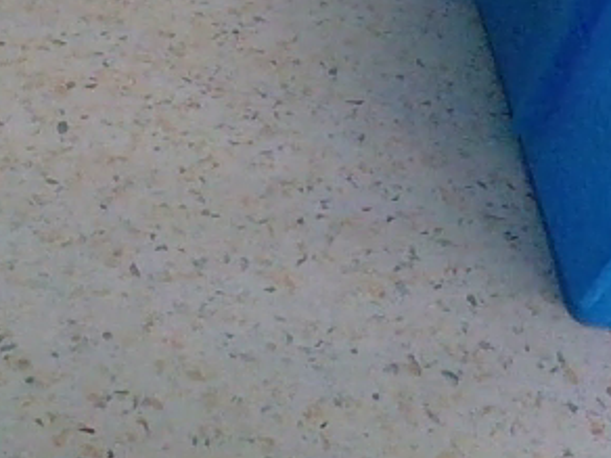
[request] Please report the distance between the lens and the point at (337, 40).
[reply] 29.2 cm, roughly.
[request] Estimate how far from the lens the point at (496, 339) is.
[reply] That's 21.8 cm.
[request] Depth ordering question: the point at (434, 132) in front of the point at (484, 387) relative to the camera? Reply YES or NO.
[reply] NO
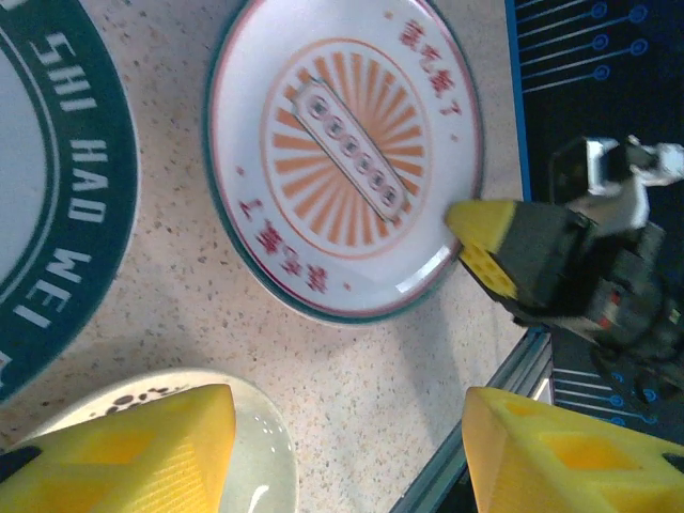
[request] Please report the distance between the lens and the point at (473, 56).
[reply] 43.8 cm, roughly.
[request] Estimate how far from the lens the point at (625, 466) is.
[reply] That's 6.0 cm.
[request] Depth ordering question: the point at (552, 462) in front of the point at (377, 271) relative to the camera? Reply YES or NO.
[reply] YES
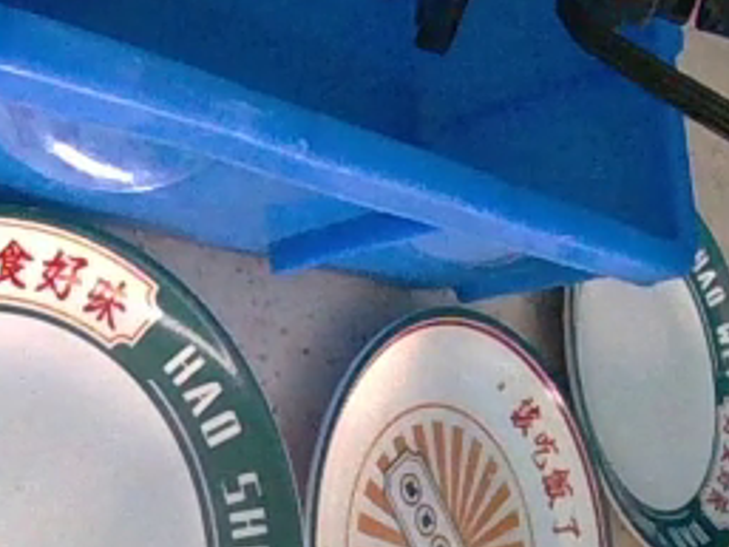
[request] Please report the distance between the lens and the point at (659, 316).
[reply] 56.7 cm, roughly.
[request] Estimate how far from the lens the point at (404, 43) is.
[reply] That's 42.5 cm.
[request] Depth ordering question: the point at (594, 355) in front of the point at (347, 347) relative to the camera? Reply YES or NO.
[reply] NO
